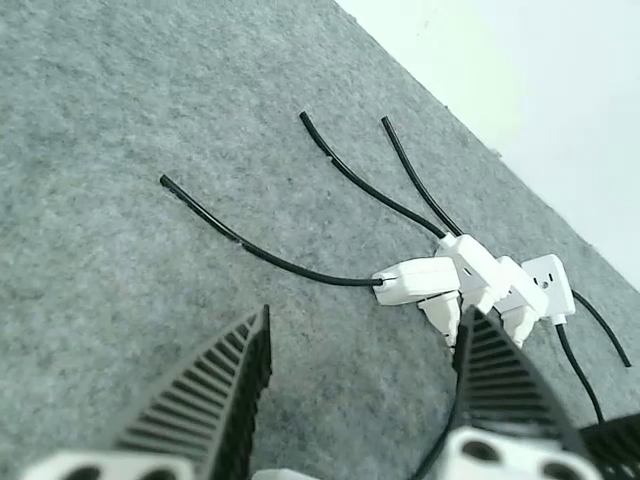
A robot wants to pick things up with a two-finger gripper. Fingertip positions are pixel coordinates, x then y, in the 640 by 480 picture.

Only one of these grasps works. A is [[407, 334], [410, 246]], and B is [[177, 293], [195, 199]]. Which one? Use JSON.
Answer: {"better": "A", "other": "slips"}

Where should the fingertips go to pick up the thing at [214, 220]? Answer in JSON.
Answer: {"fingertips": [[380, 251], [415, 329]]}

